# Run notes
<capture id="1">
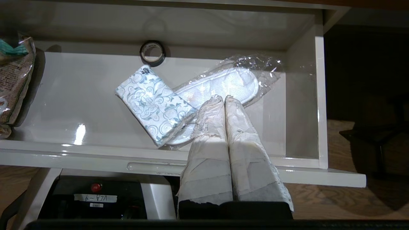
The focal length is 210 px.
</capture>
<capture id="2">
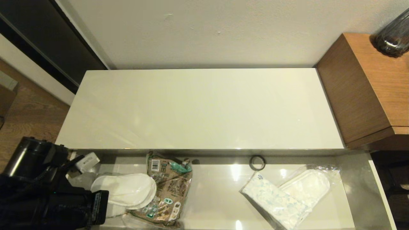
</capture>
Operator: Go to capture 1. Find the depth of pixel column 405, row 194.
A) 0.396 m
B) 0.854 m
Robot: B)
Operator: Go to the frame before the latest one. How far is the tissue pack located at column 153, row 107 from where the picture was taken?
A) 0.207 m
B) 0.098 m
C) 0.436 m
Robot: C)
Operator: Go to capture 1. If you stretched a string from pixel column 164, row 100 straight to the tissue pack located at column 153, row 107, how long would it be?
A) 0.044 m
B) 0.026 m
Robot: B)
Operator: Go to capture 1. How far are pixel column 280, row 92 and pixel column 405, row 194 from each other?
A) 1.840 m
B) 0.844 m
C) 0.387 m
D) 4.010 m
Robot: B)
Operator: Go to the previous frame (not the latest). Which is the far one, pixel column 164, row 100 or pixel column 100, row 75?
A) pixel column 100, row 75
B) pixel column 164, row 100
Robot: A)
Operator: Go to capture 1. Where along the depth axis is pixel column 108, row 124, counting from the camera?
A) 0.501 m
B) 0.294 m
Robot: A)
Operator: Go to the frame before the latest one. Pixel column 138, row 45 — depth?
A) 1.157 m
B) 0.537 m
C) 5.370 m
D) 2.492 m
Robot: B)
